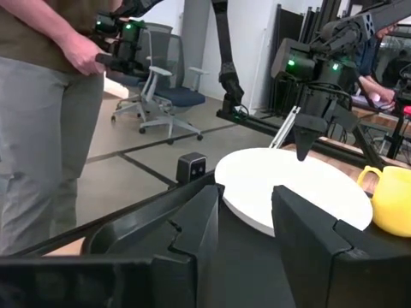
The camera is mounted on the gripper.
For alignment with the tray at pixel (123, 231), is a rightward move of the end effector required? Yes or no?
no
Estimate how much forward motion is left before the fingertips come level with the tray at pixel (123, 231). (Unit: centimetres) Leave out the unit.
19
